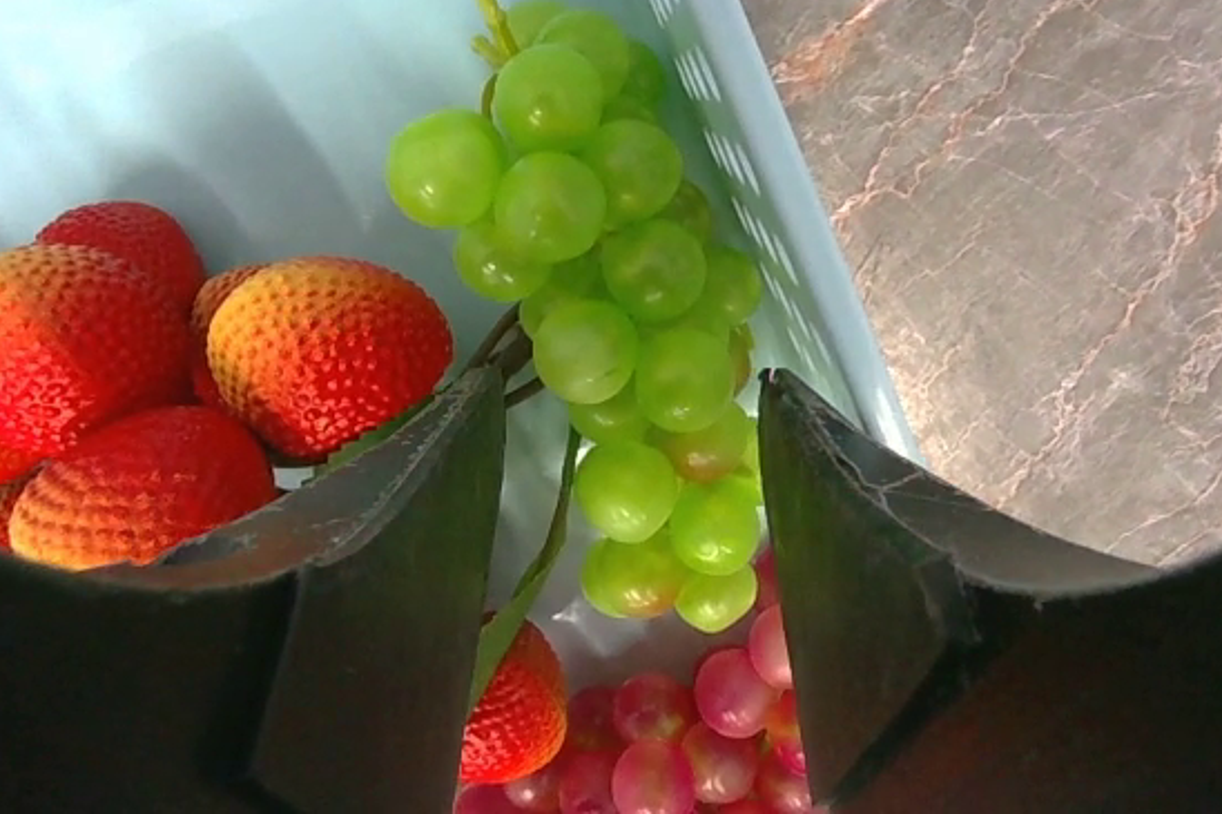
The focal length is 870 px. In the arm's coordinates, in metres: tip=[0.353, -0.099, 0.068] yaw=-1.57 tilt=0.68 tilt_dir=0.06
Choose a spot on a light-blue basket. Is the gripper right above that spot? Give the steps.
Light-blue basket: pixel (259, 34)
Going straight down, the gripper lands at: (630, 369)
Error right in the image ≈ -0.086 m
Error up in the image ≈ 0.061 m
Image right, in the arm's axes = (cos(yaw), sin(yaw)) = (cos(-1.57), sin(-1.57)) = (0.001, -1.000)
Image up, in the arm's axes = (-sin(yaw), cos(yaw)) = (1.000, 0.001)
Move = error right × image right + error up × image up = -0.086 × (0.001, -1.000) + 0.061 × (1.000, 0.001) = (0.061, 0.086) m
Target = tip + move = (0.353, -0.099) + (0.061, 0.086) = (0.414, -0.013) m
Distance to move = √(0.061² + 0.086²) = 0.105 m
Lined up (within 0.02 m)? 0.105 ≥ 0.02, so no
